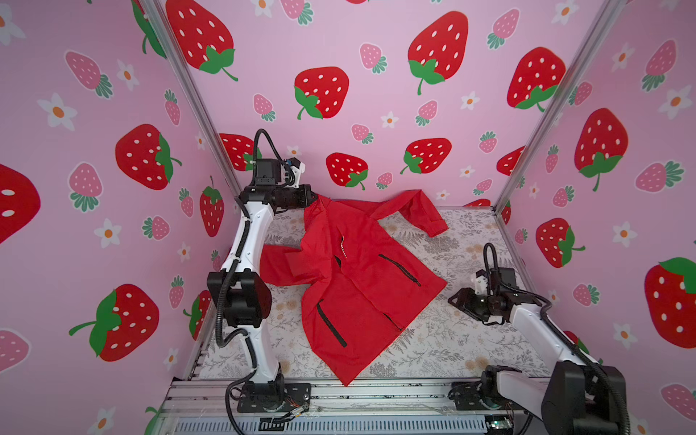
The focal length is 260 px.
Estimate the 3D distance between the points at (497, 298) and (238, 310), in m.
0.590
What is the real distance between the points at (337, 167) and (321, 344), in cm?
67.9
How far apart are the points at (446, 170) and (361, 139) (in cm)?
38.4
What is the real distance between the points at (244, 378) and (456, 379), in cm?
58.6
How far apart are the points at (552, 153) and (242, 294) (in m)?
1.074
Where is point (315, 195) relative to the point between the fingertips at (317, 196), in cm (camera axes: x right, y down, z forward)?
-0.4, 0.0, -1.5
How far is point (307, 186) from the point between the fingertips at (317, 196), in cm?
10.3
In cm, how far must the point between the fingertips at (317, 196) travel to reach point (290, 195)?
13.5
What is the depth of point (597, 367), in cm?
42.4
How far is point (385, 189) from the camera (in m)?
1.188
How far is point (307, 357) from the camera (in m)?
0.826
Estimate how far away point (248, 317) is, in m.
0.542
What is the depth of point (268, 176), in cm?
67.1
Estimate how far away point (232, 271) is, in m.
0.493
